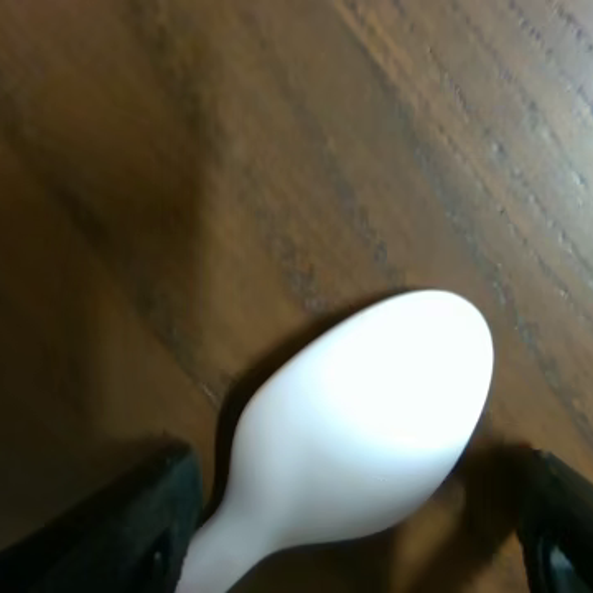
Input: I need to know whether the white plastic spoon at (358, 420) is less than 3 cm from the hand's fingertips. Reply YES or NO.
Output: YES.
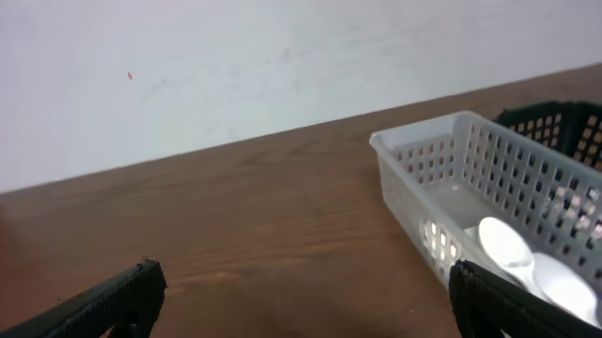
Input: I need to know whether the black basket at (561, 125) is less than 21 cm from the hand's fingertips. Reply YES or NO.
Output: NO.
